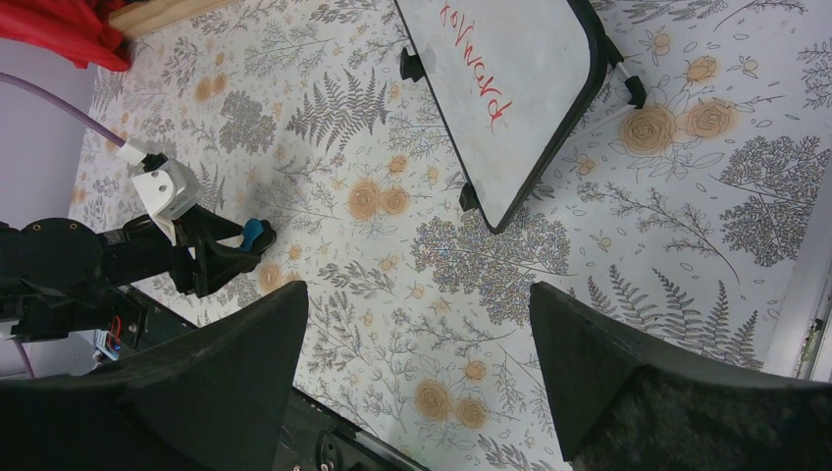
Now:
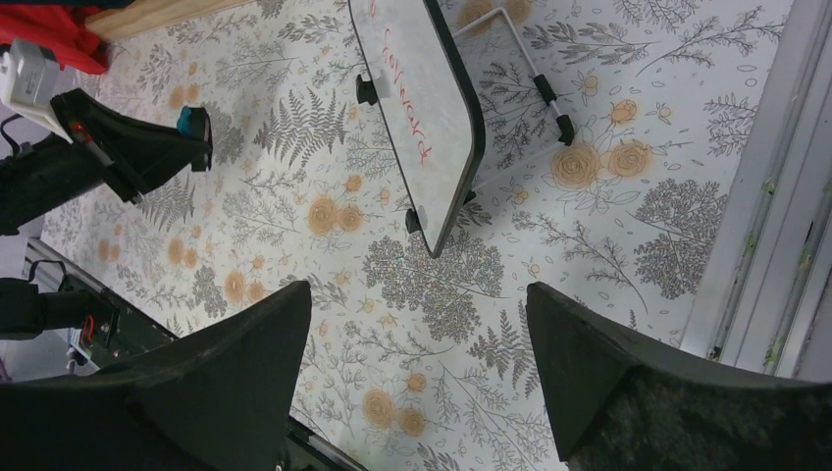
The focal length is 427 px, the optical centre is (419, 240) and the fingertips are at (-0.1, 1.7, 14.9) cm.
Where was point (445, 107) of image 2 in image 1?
[545, 45]
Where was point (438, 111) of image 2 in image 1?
[529, 55]
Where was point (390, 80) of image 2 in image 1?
[445, 47]
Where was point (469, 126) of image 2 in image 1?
[588, 54]
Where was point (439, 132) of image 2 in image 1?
[526, 81]
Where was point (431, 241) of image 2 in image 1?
[493, 217]
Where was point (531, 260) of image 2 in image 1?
[600, 233]
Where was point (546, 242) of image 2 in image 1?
[617, 213]
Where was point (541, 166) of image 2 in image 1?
[608, 133]
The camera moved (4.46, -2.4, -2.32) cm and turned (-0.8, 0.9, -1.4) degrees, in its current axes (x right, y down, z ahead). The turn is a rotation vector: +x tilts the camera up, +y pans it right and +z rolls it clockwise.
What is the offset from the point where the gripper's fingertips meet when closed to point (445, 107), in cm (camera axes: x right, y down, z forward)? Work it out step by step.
Same point in image 1: (545, 45)
Lens distortion: small
Corrected for the turn = (545, 45) rotated by (0.8, -0.9, 1.4) degrees = (543, 42)
Shift in x = 543 − 445 = 98 px
Pixels from centre = 543 − 419 = 124 px
Depth = (focal length × move right − pixels from centre × move ahead) ÷ shift = (427 × 4.46 − 124 × (-2.32)) ÷ 98 = (1904.42 − (-287.68)) ÷ 98 = 2192.1 ÷ 98 = 22.4 cm
Right of the camera = (x − centre x) × depth ÷ focal length = (445 − 419) × 22.4 ÷ 427 = 1.4 cm
Down from the camera = (y − centre y) × depth ÷ focal length = (107 − 240) × 22.4 ÷ 427 = -7.0 cm
From the fingertips = (right, down, depth) − fingertips = (1.4, -7.0, 22.4) − (-0.1, 1.7, 14.9) = (1.5, -8.7, 7.5) cm
Between the fingers? no
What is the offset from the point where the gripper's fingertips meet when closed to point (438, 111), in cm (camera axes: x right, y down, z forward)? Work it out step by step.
Same point in image 1: (529, 55)
Lens distortion: small
Corrected for the turn = (529, 55) rotated by (0.8, -0.9, 1.4) degrees = (527, 51)
Shift in x = 527 − 438 = 89 px
Pixels from centre = 527 − 419 = 108 px
Depth = (focal length × move right − pixels from centre × move ahead) ÷ shift = (427 × 4.46 − 108 × (-2.32)) ÷ 89 = (1904.42 − (-250.56)) ÷ 89 = 2154.98 ÷ 89 = 24.2 cm
Right of the camera = (x − centre x) × depth ÷ focal length = (438 − 419) × 24.2 ÷ 427 = 1.1 cm
Down from the camera = (y − centre y) × depth ÷ focal length = (111 − 240) × 24.2 ÷ 427 = -7.3 cm
From the fingertips = (right, down, depth) − fingertips = (1.1, -7.3, 24.2) − (-0.1, 1.7, 14.9) = (1.2, -9.0, 9.3) cm
Between the fingers? no
